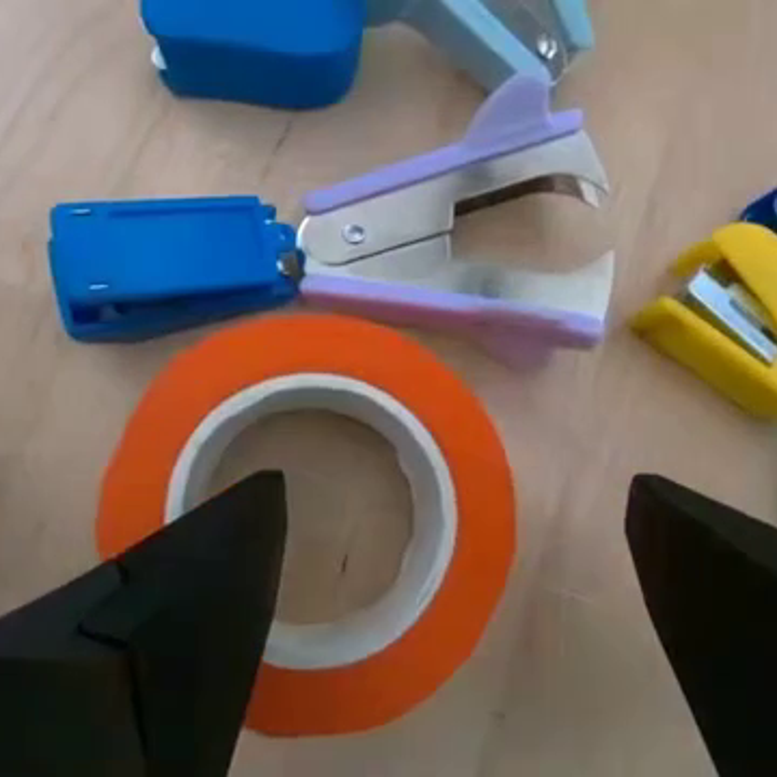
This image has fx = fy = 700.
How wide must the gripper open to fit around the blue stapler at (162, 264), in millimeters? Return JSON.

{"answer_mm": 23}

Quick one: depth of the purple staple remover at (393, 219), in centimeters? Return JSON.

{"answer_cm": 12.5}

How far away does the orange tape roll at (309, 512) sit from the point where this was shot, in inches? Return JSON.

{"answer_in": 5.0}

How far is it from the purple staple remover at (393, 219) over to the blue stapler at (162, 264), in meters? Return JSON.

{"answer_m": 0.041}

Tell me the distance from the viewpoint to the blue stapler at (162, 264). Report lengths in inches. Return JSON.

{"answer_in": 4.3}

